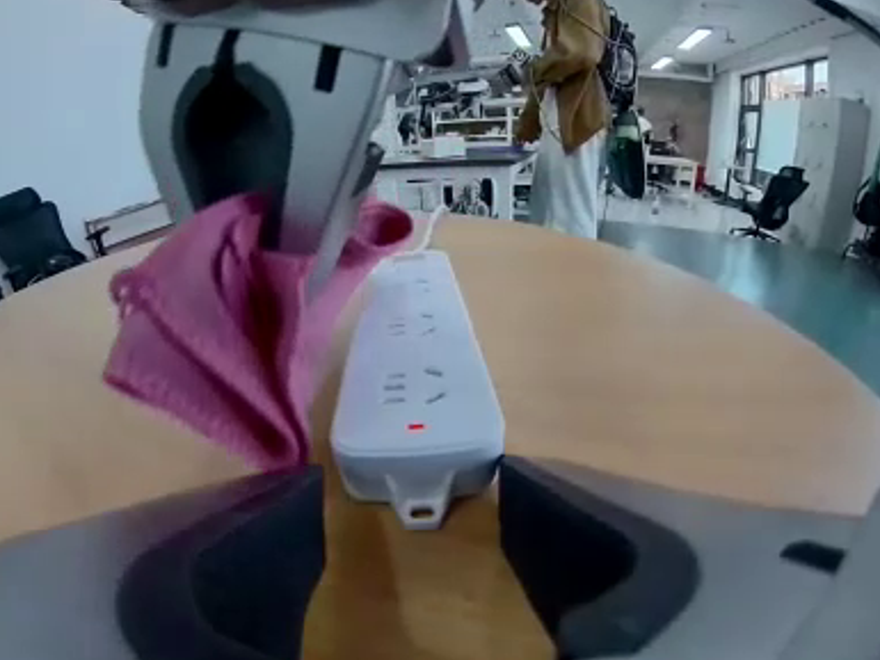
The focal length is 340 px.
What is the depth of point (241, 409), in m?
0.108
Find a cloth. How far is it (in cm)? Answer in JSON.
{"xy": [222, 339], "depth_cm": 10.6}
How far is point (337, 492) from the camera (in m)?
0.117
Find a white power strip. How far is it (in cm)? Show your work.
Position in the image: (414, 371)
Endpoints: (334, 419), (488, 367)
Apparent span = sqrt((488 - 334)^2 + (419 - 367)^2) = 163 px
Physical span: about 4.9 cm
Depth = focal length * physical span / apparent span = 340 * 4.9 / 163 = 10.2 cm
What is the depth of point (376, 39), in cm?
10.0
